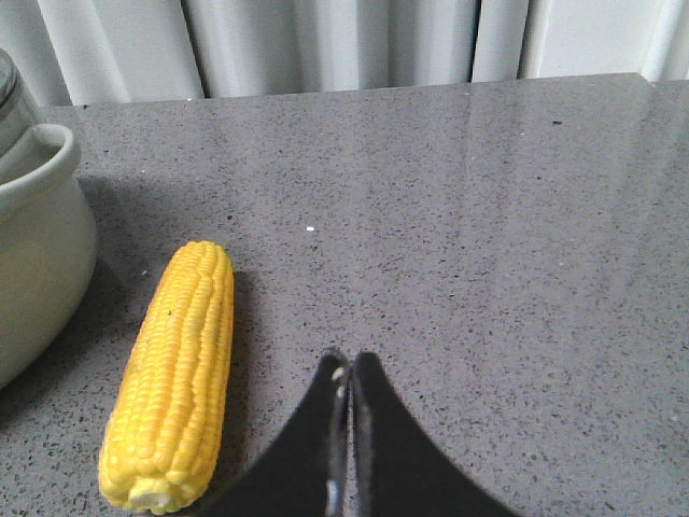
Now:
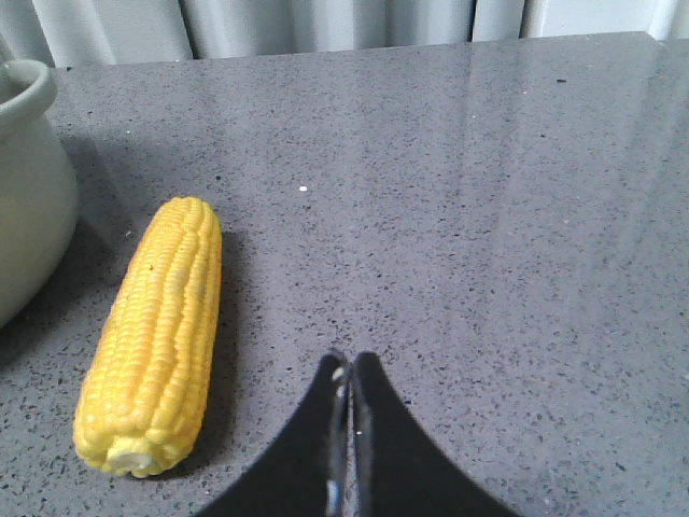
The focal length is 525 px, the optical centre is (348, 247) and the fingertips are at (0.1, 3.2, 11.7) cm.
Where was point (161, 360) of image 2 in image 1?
[180, 404]
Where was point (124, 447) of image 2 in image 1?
[145, 487]
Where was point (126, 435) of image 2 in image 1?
[148, 476]
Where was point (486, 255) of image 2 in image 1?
[484, 297]
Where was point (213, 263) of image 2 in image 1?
[227, 306]
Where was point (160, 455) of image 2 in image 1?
[178, 494]
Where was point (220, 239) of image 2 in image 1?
[232, 282]
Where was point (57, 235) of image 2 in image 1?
[78, 279]
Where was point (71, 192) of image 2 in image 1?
[92, 236]
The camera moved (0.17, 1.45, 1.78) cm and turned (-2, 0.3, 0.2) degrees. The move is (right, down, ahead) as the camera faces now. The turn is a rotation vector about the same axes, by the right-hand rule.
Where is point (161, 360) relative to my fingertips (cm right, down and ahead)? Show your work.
Match in image 1: (180, 404)
Lens distortion: small
Without the rotation = (180, 404) rotated by (2, -0.3, -0.2) degrees = (179, 385)
Disparity in y = 385 − 360 = 25 px
Pixels from centre = 385 − 247 = 138 px
Depth = (focal length × move down − pixels from centre × move ahead) / disparity = (525 × 1.45 − 138 × 1.78) / 25 = (761.25 − 245.64) / 25 = 515.61 / 25 = 20.6 cm
Right of the camera = (x − centre x) × depth / focal length = (161 − 348) × 20.6 / 525 = -7.3 cm
Down from the camera = (y − centre y) × depth / focal length = (360 − 247) × 20.6 / 525 = 4.4 cm
From the fingertips = (right, down, depth) − fingertips = (-7.3, 4.4, 20.6) − (0.1, 3.2, 11.7) = (-7.4, 1.2, 8.9) cm
If I closed now, would that point be between the fingertips? no
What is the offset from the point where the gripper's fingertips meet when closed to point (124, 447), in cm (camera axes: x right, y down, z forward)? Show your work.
Match in image 1: (145, 487)
Lens distortion: small
Without the rotation = (145, 487) rotated by (2, -0.3, -0.2) degrees = (146, 466)
Disparity in x = 146 − 124 = 22 px
Pixels from centre = 146 − 348 = -202 px
Depth = (focal length × move right − pixels from centre × move ahead) / disparity = (525 × 0.17 − (-202) × 1.78) / 22 = (89.25 − (-359.56)) / 22 = 448.81 / 22 = 20.4 cm
Right of the camera = (x − centre x) × depth / focal length = (124 − 348) × 20.4 / 525 = -8.7 cm
Down from the camera = (y − centre y) × depth / focal length = (447 − 247) × 20.4 / 525 = 7.8 cm
From the fingertips = (right, down, depth) − fingertips = (-8.7, 7.8, 20.4) − (0.1, 3.2, 11.7) = (-8.8, 4.6, 8.7) cm
If I closed now, would that point be between the fingertips? no
